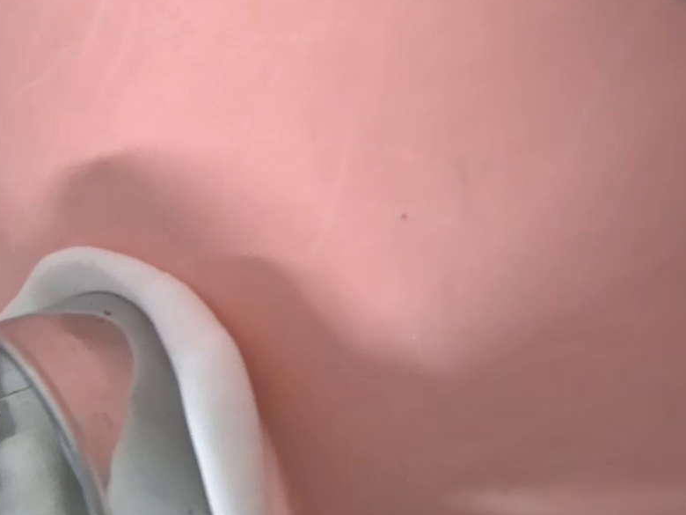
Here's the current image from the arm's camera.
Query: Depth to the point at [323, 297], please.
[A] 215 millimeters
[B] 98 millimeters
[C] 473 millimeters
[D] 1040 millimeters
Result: B
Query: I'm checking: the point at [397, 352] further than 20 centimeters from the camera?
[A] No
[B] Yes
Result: A
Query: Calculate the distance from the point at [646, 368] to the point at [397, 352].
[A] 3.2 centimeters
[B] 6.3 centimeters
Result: A
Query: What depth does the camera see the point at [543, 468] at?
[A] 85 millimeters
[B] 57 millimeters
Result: A
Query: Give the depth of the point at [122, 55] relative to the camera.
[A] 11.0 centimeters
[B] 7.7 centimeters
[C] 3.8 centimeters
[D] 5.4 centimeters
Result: A
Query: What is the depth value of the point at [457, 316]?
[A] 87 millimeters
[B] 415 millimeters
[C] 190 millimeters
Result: A
